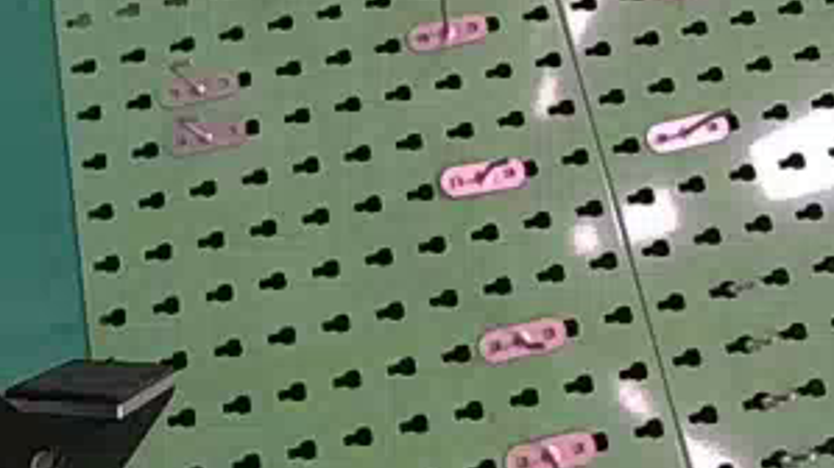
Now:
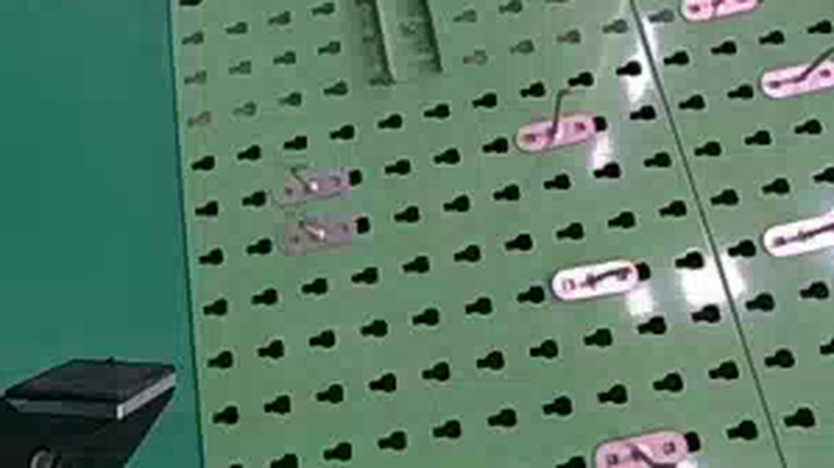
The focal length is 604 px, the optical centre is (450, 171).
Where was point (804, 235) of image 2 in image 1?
[685, 131]
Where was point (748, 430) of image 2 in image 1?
[624, 314]
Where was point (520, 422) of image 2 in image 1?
[409, 314]
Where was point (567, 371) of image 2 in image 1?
[455, 267]
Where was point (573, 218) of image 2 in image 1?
[463, 118]
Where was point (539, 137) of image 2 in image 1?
[432, 38]
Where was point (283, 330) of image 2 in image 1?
[171, 232]
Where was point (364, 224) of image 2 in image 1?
[253, 126]
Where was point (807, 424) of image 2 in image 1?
[680, 309]
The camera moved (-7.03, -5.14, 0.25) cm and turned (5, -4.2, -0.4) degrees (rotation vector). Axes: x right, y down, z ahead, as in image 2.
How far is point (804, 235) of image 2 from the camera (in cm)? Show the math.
In image 1: (685, 131)
Lens distortion: small
Without the rotation = (685, 131) rotated by (-5, 4.2, 0.4) degrees = (737, 185)
Shift in x = 737 − 804 = -67 px
Pixels from centre = 737 − 450 = 287 px
Depth = (focal length × move right − pixels from centre × move ahead) / shift = (604 × (-7.03) − 287 × 0.25) / (-67) = (-4246.12 − 71.75) / (-67) = -4317.87 / (-67) = 64.4 cm
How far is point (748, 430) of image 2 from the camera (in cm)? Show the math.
In image 1: (624, 314)
Lens distortion: small
Without the rotation = (624, 314) rotated by (-5, 4.2, 0.4) degrees = (677, 377)
Shift in x = 677 − 748 = -71 px
Pixels from centre = 677 − 450 = 227 px
Depth = (focal length × move right − pixels from centre × move ahead) / shift = (604 × (-7.03) − 227 × 0.25) / (-71) = (-4246.12 − 56.75) / (-71) = -4302.87 / (-71) = 60.6 cm
